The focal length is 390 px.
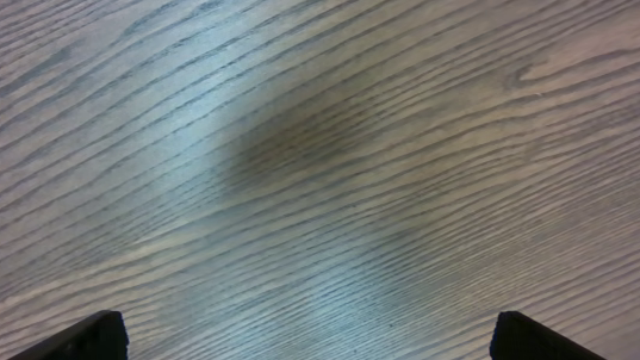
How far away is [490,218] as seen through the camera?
27.3cm

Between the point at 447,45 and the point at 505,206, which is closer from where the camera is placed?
the point at 447,45

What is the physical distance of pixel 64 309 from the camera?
0.814 feet

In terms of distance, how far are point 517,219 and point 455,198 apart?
0.05 meters

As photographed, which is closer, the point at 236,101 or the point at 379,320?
the point at 236,101

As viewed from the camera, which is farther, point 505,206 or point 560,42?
point 505,206

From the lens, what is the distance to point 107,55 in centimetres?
21.3

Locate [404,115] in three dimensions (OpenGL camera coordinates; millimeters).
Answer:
(53, 40, -246)

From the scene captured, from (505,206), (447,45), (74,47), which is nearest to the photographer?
(74,47)

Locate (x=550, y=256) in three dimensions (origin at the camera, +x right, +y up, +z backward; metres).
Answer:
(0.169, -0.057, -0.289)

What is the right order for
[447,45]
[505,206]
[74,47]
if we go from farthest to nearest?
[505,206], [447,45], [74,47]

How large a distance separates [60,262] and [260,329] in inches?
5.51

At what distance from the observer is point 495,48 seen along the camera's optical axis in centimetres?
24.2

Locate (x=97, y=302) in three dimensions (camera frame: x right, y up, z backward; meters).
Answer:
(-0.150, -0.082, -0.250)

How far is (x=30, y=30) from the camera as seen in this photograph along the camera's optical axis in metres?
0.20

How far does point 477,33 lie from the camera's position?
0.24 metres

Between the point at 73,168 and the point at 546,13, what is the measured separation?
0.30 metres

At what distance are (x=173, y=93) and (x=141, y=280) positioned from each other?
125 millimetres

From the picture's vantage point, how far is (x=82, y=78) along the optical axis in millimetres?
215

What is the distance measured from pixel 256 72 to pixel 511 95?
16.1 cm

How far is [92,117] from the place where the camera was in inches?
8.68

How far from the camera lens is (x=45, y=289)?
0.24m

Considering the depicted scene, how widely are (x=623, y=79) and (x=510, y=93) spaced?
0.08 meters
